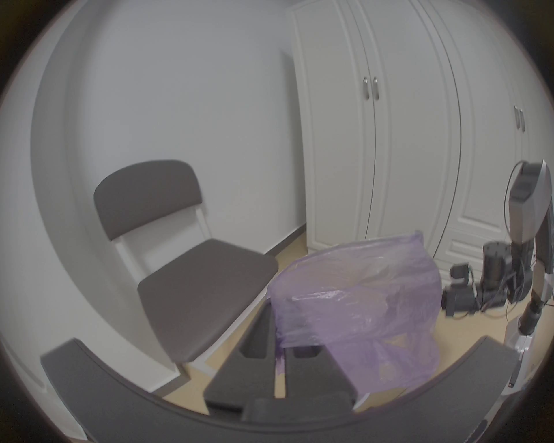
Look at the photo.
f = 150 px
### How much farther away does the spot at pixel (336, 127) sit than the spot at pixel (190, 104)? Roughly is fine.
About 7 in further away.

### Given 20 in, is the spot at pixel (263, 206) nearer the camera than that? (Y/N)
N

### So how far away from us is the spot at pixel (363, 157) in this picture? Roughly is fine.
Roughly 25 in from the viewpoint.

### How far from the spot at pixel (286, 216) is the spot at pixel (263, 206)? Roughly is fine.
Looks like 11 in.

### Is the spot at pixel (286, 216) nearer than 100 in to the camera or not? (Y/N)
Y

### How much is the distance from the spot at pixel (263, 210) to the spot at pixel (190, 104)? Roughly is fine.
It's about 28 in.

